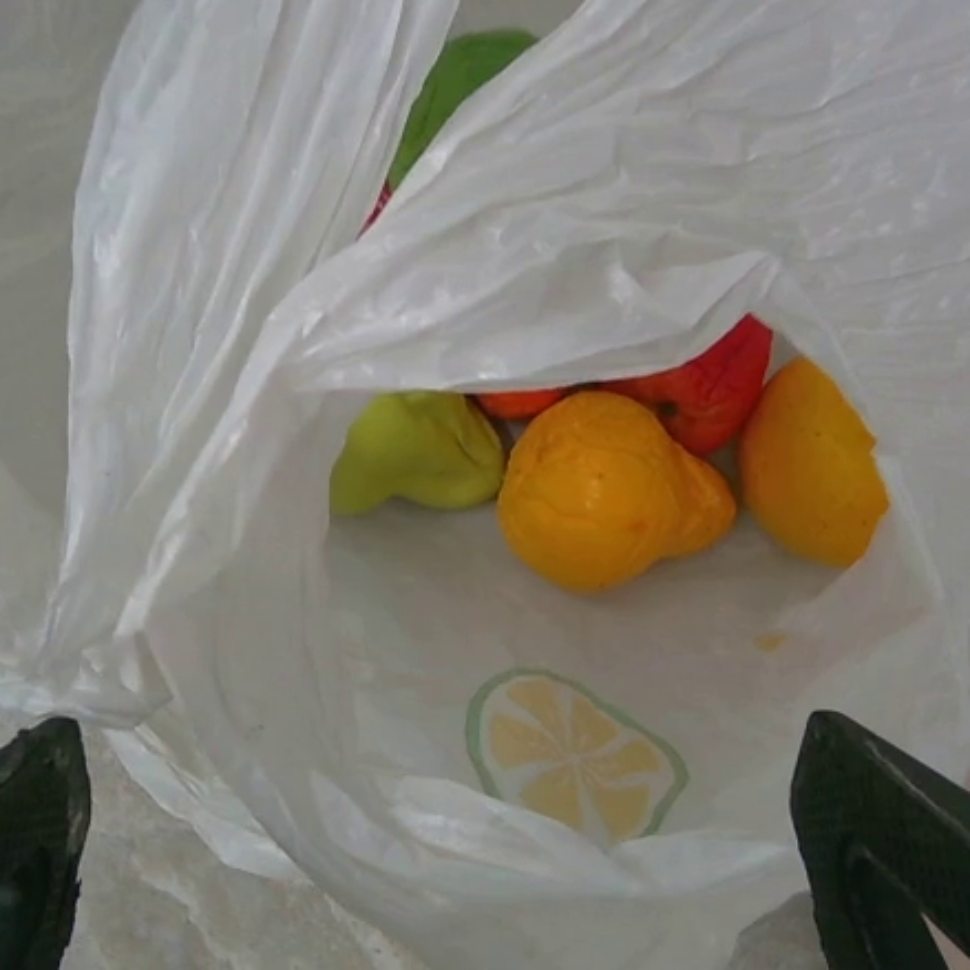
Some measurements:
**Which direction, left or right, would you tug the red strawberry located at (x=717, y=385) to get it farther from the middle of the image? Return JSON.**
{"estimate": "right"}

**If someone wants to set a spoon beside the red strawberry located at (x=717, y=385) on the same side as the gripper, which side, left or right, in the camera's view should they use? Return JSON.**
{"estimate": "left"}

